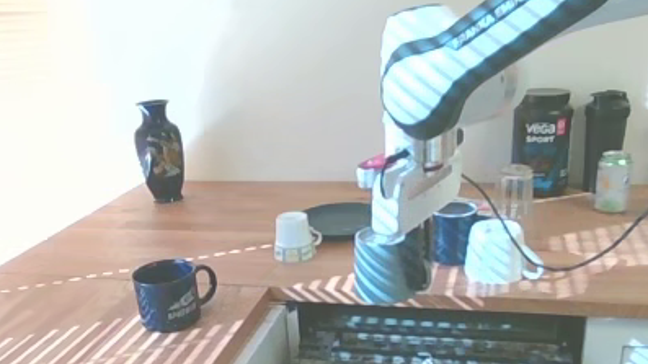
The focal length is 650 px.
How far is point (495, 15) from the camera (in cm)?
56.7
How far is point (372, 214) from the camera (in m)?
0.77
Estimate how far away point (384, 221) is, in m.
0.76
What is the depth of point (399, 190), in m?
0.75
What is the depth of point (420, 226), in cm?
83.0
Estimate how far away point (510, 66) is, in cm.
58.5
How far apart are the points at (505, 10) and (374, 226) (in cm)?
28.9
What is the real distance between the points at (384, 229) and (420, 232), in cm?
8.7
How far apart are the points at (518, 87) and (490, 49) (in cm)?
12.9
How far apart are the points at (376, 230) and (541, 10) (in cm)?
31.0
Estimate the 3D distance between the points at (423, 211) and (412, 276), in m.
0.10
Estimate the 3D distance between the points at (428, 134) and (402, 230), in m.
0.15
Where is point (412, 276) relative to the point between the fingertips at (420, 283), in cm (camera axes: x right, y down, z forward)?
-1.3, -0.9, -0.9
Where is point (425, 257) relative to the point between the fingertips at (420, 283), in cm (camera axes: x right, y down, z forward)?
0.2, -3.5, -2.6
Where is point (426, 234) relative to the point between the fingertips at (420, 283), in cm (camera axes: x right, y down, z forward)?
0.3, -6.5, -3.1
